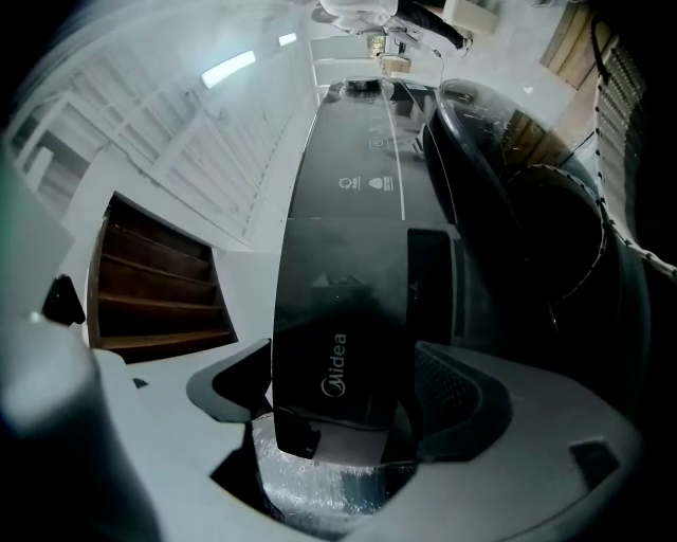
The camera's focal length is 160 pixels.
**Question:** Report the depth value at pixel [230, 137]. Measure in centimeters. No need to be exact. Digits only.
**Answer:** 165

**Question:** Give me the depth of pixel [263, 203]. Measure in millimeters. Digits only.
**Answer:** 2644

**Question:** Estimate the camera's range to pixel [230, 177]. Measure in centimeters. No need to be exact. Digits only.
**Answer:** 190

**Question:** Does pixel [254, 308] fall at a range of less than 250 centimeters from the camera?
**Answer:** Yes.

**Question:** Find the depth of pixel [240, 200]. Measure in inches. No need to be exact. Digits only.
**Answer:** 88

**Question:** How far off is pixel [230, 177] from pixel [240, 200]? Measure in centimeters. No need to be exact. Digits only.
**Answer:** 42

